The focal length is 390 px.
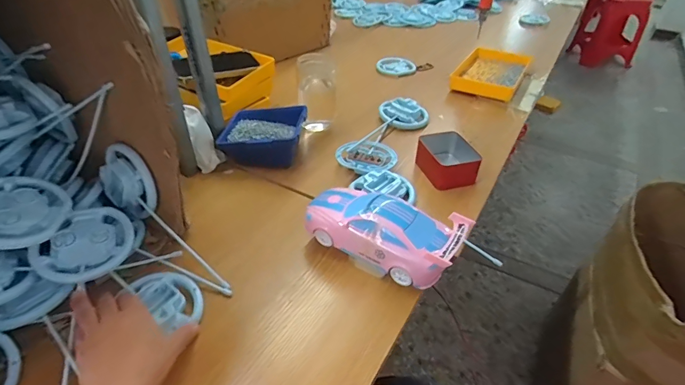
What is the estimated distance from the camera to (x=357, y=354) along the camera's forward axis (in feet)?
1.459

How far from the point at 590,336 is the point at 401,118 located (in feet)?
1.975

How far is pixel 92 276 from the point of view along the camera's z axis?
0.448 metres

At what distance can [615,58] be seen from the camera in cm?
169.2

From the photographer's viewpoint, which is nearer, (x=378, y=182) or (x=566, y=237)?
(x=378, y=182)

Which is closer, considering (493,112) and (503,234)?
(493,112)

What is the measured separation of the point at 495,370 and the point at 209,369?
3.203 feet

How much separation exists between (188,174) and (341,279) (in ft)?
1.099

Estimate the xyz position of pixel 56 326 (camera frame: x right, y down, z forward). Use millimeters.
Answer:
(-312, 146, 423)

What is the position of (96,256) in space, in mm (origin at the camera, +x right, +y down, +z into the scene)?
(-290, 76, 458)

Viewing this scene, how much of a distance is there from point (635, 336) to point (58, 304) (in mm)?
905

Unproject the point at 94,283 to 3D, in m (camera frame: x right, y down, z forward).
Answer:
(-0.302, 0.112, 0.473)

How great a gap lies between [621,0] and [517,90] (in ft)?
3.859

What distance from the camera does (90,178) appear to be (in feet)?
1.808

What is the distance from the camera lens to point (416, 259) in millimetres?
428

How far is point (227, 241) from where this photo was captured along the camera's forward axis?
585mm

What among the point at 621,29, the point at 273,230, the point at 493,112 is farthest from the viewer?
the point at 621,29

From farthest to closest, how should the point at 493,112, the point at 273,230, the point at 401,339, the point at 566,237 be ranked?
the point at 566,237, the point at 401,339, the point at 493,112, the point at 273,230

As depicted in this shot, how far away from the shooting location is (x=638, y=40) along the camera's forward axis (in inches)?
60.49

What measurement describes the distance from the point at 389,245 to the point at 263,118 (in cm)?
39.0

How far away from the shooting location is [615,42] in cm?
163.5

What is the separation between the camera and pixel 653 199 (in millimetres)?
875
